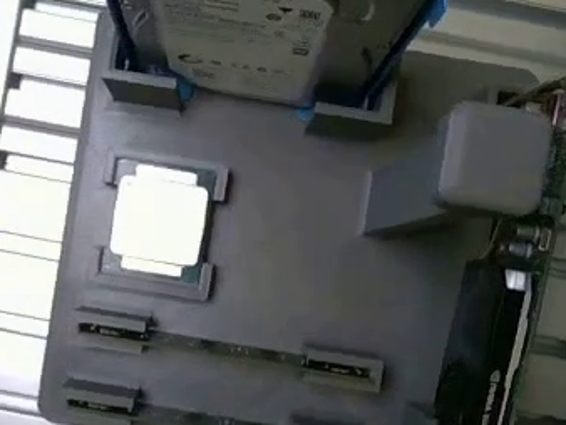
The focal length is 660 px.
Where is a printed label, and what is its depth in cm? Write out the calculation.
Location: (246, 35)
Opposite edges: (155, 17), (320, 51)
Apparent size = sqrt((320 - 155)^2 + (51 - 17)^2) = 168 px
True size: about 6.2 cm
Distance from the camera = focal length * true size / apparent size = 660 * 6.2 / 168 = 24.4 cm
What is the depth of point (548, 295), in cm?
33.1
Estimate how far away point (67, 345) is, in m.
0.325
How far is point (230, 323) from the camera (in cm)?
32.2
